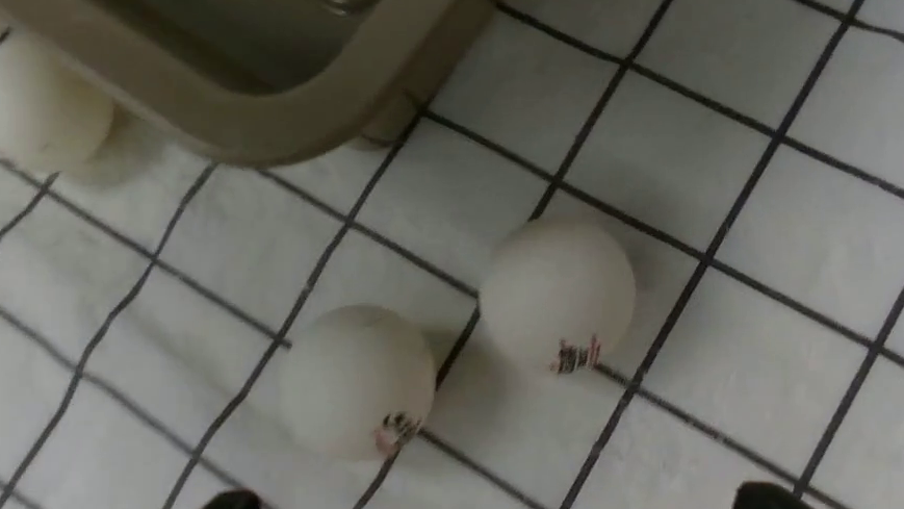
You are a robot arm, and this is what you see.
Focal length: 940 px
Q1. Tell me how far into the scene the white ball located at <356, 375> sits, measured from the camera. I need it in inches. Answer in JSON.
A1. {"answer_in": 9.7}

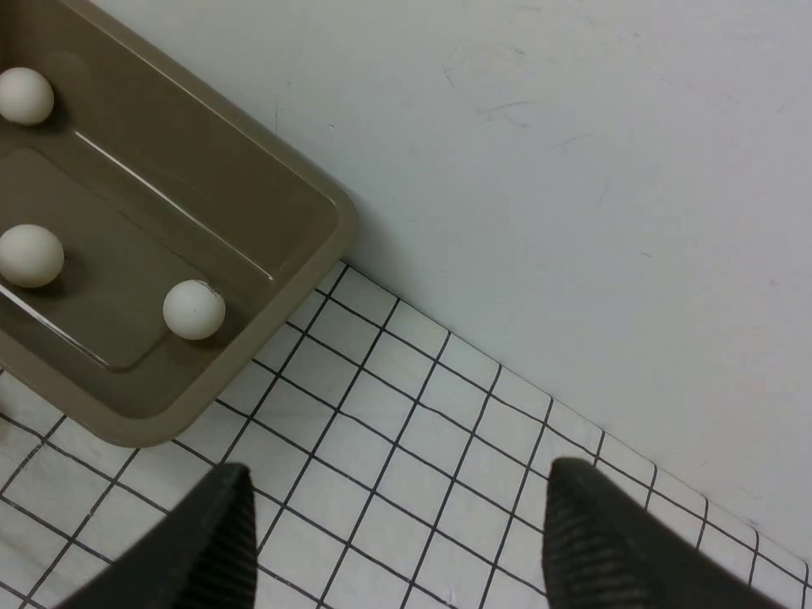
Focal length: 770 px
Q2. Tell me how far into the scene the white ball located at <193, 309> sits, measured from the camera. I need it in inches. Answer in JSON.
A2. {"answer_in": 19.3}

